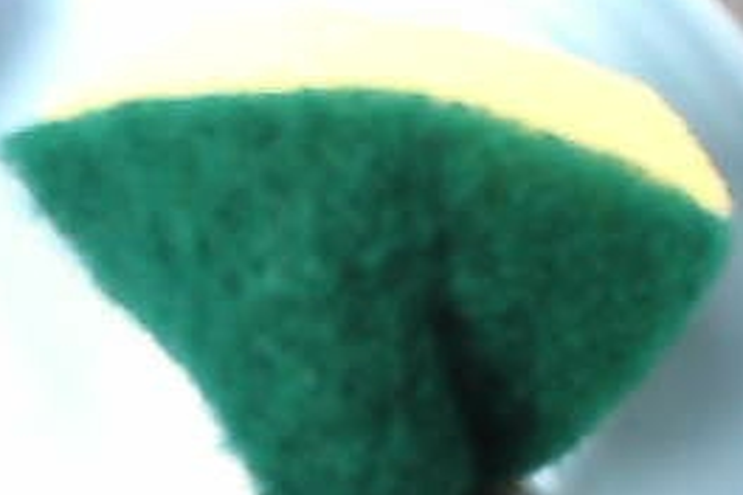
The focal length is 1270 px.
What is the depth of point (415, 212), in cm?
10.0
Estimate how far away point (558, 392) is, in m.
0.109
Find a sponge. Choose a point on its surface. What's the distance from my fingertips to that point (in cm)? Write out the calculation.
Where the fingertips would meet: pixel (392, 452), depth ≈ 13.4 cm
Sponge: pixel (412, 246), depth ≈ 10.0 cm
Forward = object depth - fingertip depth = 10.0 - 13.4 = -3.4 cm
Right of the fingertips ≈ 0.2 cm
Down from the fingertips ≈ -2.3 cm
Total distance = sqrt(forward^2 + right^2 + down^2) = sqrt((-3.4)^2 + 0.2^2 + (-2.3)^2) = 4.1 cm
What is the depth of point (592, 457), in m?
0.295
